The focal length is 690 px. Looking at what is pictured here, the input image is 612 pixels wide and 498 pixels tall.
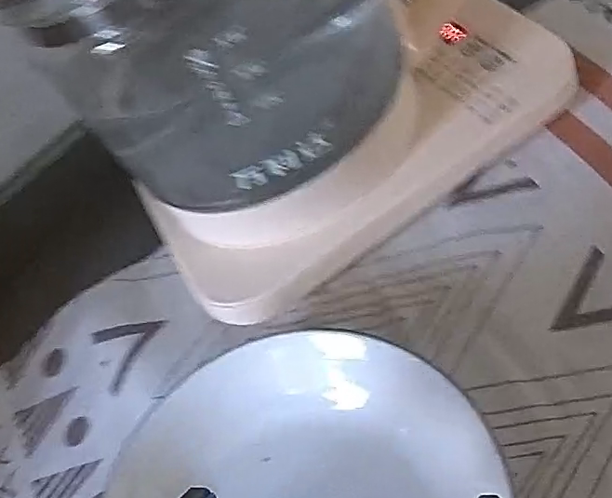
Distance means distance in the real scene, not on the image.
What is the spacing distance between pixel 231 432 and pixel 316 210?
0.331 feet

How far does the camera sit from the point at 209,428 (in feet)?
0.92

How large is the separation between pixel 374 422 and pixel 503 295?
7.4cm

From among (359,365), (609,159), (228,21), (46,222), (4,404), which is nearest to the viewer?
(228,21)

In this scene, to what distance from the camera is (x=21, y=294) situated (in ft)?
1.32

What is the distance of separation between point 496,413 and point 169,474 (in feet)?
0.44

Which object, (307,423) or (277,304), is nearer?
(307,423)

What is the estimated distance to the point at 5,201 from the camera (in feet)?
1.35

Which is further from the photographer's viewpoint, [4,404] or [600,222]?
[4,404]

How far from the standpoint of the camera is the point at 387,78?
290mm

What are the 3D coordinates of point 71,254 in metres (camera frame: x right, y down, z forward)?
(-0.141, 0.001, 0.402)

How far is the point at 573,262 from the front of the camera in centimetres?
27.2

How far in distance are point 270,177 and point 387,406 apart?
102 millimetres

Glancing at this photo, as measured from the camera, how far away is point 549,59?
12.34 inches

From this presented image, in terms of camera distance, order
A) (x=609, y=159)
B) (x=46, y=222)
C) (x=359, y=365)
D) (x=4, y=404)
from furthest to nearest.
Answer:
1. (x=46, y=222)
2. (x=4, y=404)
3. (x=609, y=159)
4. (x=359, y=365)

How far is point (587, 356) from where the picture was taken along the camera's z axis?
0.24 metres

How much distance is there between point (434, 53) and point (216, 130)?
0.484 ft

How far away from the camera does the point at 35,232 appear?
0.41m

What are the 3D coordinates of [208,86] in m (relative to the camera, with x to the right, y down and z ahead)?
(-0.035, -0.059, 0.245)

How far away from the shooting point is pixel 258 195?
0.941 ft

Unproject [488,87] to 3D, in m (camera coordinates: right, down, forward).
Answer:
(0.086, -0.079, 0.318)

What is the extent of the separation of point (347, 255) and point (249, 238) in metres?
0.04

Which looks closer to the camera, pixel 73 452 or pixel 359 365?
pixel 359 365
